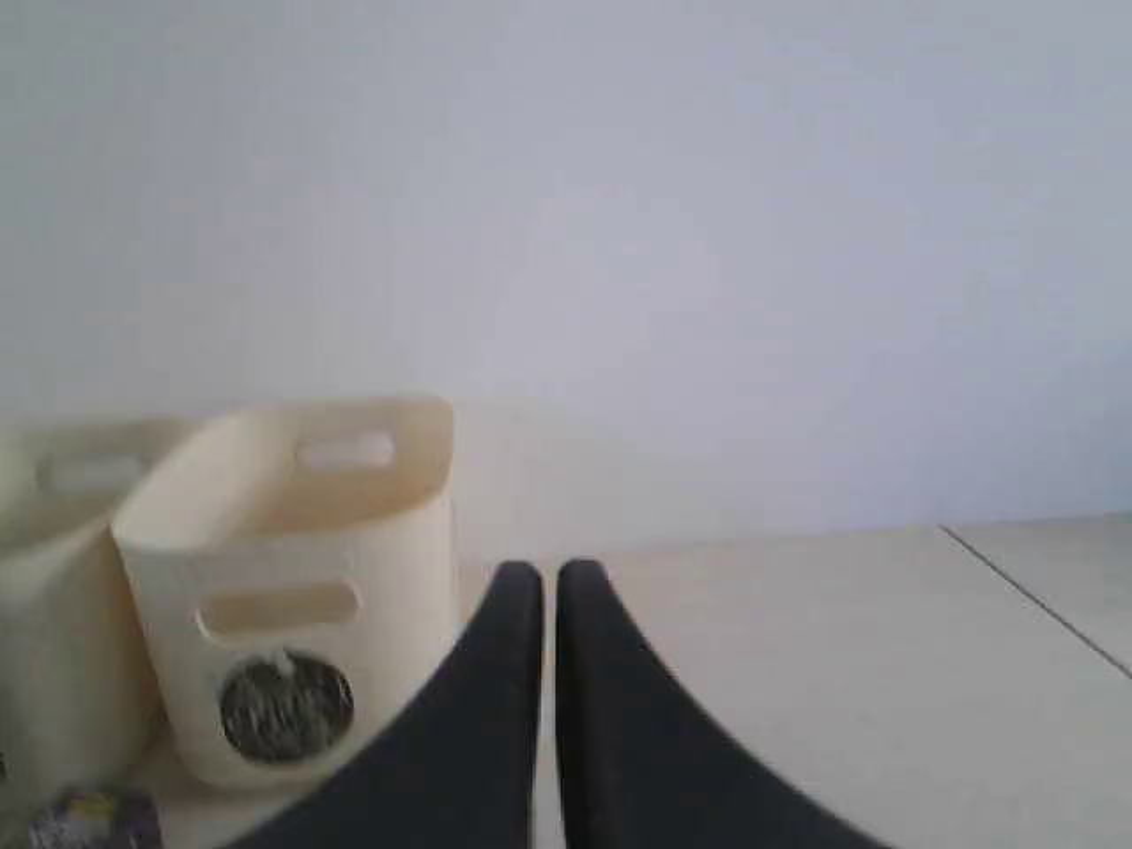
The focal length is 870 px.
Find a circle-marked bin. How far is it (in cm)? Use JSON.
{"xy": [285, 543], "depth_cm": 43.0}
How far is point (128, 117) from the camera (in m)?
0.60
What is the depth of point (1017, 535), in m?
0.69
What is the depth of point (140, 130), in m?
0.60
